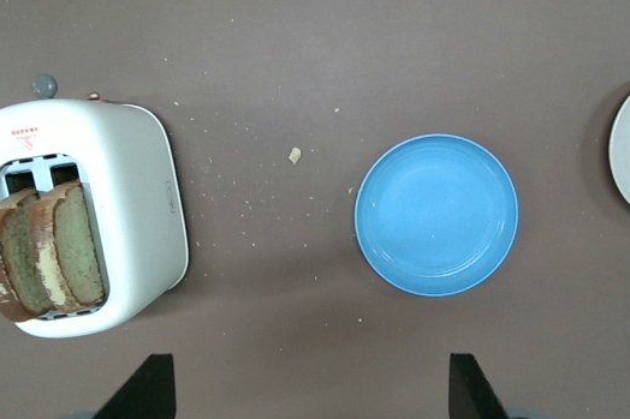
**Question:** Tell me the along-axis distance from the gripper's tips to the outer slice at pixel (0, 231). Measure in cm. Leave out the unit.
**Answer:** 20

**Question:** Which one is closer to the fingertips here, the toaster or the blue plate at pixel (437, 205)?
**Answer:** toaster

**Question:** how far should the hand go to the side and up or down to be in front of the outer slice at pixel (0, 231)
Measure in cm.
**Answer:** left: 26, up: 1

